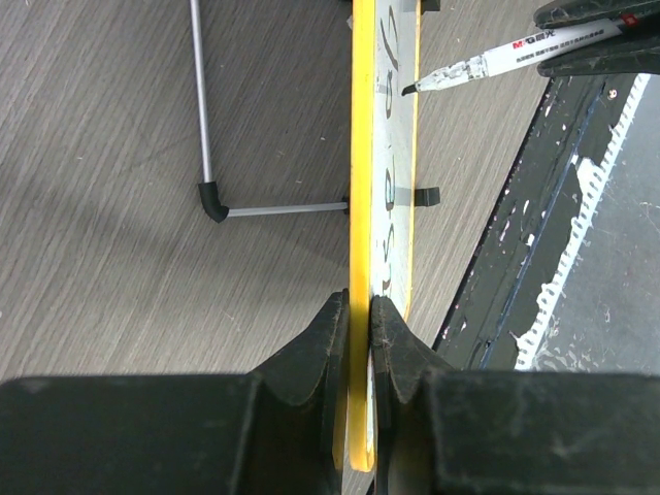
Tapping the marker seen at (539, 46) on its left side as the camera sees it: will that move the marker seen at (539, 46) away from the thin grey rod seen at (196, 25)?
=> yes
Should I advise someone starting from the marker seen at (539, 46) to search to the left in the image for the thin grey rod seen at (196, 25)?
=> yes
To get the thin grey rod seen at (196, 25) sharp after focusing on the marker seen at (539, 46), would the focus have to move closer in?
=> no
